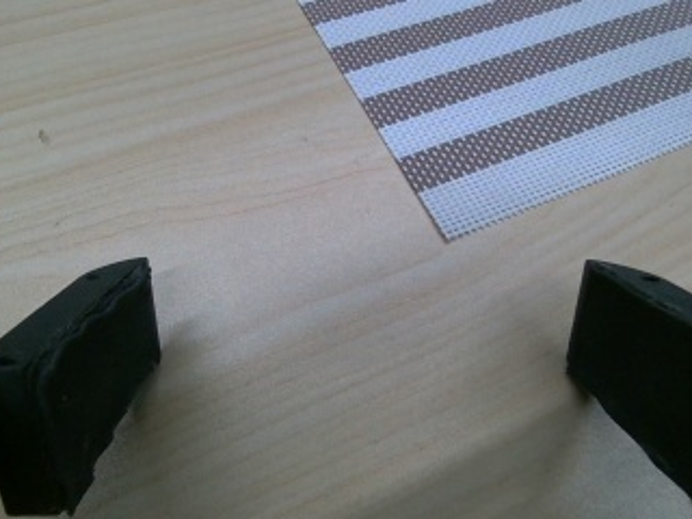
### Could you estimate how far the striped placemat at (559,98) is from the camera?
13.6 centimeters.

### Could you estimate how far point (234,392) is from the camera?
9.5 centimeters.

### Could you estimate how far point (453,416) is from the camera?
9.6 centimeters.

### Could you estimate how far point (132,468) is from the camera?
8.8 centimeters.

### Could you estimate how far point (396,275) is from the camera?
10.9 centimeters.

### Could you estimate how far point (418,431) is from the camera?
9.4 centimeters.

